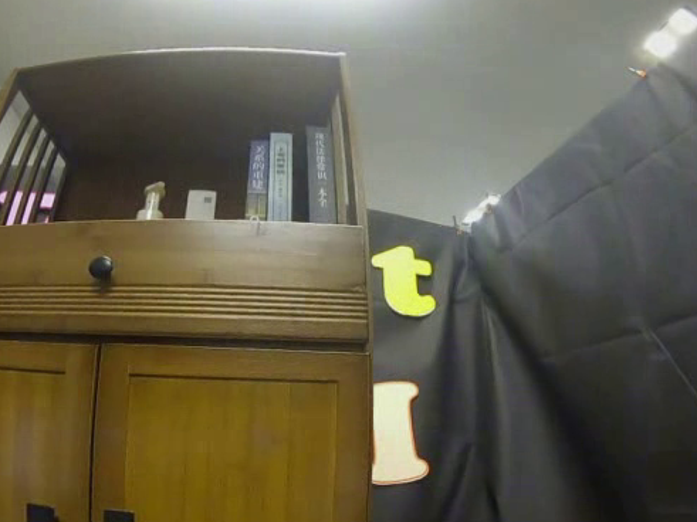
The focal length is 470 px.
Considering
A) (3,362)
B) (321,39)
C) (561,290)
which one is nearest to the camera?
(3,362)

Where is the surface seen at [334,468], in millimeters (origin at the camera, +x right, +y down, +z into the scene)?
(-8, 219, 386)

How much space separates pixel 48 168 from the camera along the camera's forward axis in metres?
0.79

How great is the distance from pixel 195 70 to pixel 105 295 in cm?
53.6

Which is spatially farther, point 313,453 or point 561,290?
point 561,290

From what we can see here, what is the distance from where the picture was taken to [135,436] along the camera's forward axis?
1.202ft

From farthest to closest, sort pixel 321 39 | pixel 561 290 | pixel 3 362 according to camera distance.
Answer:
pixel 321 39 → pixel 561 290 → pixel 3 362

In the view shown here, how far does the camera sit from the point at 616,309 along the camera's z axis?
0.78 meters

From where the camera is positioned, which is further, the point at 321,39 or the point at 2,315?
the point at 321,39

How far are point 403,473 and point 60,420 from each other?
90.5 centimetres

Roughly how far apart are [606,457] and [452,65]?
5.747 ft

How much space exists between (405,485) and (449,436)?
0.632ft

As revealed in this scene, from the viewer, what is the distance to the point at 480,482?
40.74 inches

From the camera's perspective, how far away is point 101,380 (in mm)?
382

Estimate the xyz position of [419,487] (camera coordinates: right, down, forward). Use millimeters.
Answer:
(204, 630, 1013)

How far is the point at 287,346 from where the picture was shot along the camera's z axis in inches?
17.38

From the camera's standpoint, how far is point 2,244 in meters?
0.42

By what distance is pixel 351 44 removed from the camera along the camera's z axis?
1694 mm

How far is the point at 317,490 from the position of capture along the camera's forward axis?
37.4 cm

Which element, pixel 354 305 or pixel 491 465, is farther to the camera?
pixel 491 465

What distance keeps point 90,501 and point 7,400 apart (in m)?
0.15

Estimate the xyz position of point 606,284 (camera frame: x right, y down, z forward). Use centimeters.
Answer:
(52.6, 2.1, 82.5)

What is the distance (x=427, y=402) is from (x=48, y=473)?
0.98m
